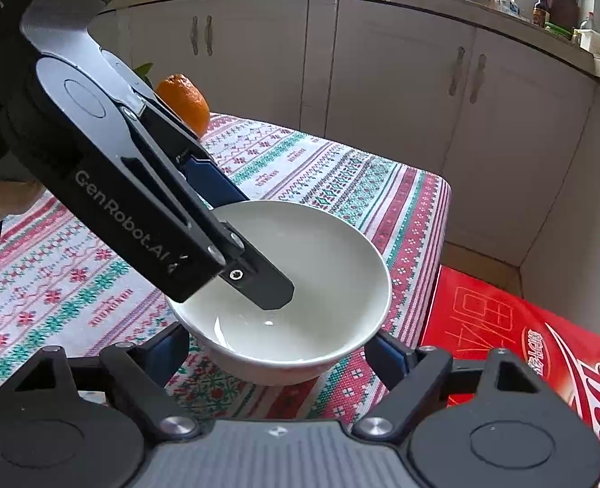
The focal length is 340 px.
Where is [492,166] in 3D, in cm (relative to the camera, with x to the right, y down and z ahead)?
(56.1, -22.4, 84.2)

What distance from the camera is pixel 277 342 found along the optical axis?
0.165 metres

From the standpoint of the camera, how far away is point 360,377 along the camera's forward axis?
0.185 meters

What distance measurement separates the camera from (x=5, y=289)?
0.640 ft

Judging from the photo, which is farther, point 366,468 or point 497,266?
point 497,266

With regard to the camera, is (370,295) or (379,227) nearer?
(370,295)

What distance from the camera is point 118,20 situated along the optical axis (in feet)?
3.215

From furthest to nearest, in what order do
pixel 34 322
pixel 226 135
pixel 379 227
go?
pixel 226 135 → pixel 379 227 → pixel 34 322

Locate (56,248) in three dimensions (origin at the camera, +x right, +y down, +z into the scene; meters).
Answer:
(-0.212, 0.003, 0.239)

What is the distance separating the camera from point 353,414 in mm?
165

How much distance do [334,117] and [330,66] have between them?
15.9 cm

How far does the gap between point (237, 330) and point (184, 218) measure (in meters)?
0.086

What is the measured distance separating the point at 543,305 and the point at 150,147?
94.4 centimetres

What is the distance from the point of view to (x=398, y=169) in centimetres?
40.5

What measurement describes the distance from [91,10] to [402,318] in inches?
10.31

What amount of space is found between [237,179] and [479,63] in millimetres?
761

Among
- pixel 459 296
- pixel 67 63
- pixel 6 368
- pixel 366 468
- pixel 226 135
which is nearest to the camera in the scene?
pixel 366 468

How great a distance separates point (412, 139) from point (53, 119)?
96.9cm

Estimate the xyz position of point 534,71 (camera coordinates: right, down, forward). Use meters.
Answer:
(0.620, -0.450, 0.632)

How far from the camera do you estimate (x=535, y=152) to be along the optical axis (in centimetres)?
75.4

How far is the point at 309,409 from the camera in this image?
0.545 ft

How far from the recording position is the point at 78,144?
0.067m

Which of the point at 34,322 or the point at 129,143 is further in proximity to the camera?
the point at 34,322
